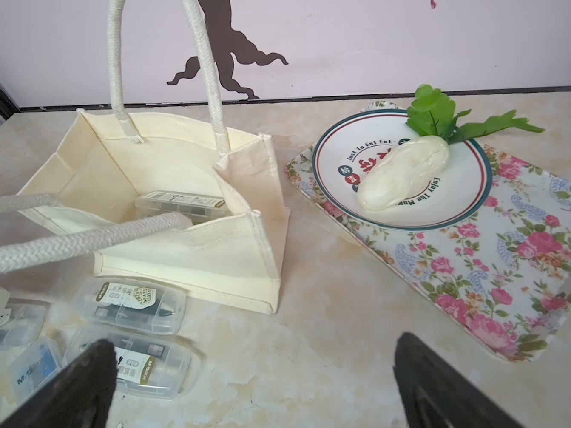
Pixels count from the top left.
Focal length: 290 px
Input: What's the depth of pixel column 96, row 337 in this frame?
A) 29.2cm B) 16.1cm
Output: A) 29.2cm
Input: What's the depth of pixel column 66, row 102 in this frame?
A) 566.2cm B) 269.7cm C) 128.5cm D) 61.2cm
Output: D) 61.2cm
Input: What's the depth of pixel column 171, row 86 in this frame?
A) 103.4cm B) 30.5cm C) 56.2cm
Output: C) 56.2cm
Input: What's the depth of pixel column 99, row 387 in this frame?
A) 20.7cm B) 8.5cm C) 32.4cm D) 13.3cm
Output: B) 8.5cm
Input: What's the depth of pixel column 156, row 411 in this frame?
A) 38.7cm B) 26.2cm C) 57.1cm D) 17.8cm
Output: B) 26.2cm
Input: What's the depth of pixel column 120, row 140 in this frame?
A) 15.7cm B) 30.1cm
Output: B) 30.1cm
